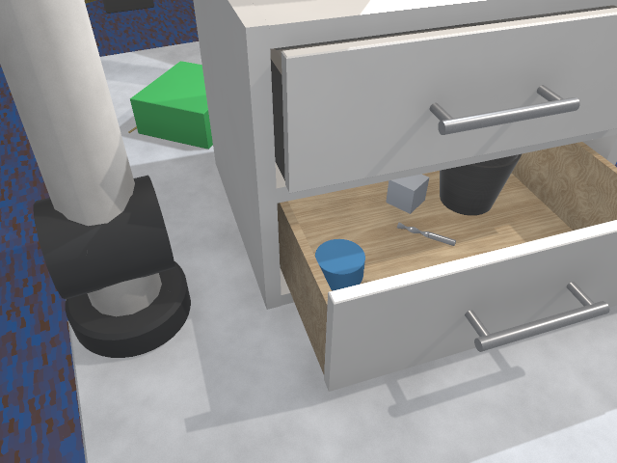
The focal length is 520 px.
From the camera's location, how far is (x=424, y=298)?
15.48 inches

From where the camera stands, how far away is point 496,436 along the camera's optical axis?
427mm

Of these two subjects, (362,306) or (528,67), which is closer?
(362,306)

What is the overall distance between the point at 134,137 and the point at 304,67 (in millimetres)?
486

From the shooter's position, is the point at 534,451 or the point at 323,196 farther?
the point at 323,196

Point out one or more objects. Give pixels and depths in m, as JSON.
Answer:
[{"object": "cylinder", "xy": [341, 262], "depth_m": 0.513}]

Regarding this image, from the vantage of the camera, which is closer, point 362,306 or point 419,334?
point 362,306

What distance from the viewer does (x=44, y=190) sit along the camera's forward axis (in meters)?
2.00

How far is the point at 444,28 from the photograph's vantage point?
2.256 ft

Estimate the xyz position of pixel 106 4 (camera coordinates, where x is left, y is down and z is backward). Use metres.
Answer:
(1.322, -1.487, -3.392)

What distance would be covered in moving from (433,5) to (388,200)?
0.28 metres

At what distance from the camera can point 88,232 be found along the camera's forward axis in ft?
1.34

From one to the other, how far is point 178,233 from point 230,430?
0.26 m

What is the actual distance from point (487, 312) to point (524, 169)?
28.2cm

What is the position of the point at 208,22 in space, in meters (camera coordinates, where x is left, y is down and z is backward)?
(0.095, -0.199, -0.494)

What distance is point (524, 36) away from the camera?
397 millimetres

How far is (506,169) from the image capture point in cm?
55.6

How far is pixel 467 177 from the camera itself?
0.57 metres
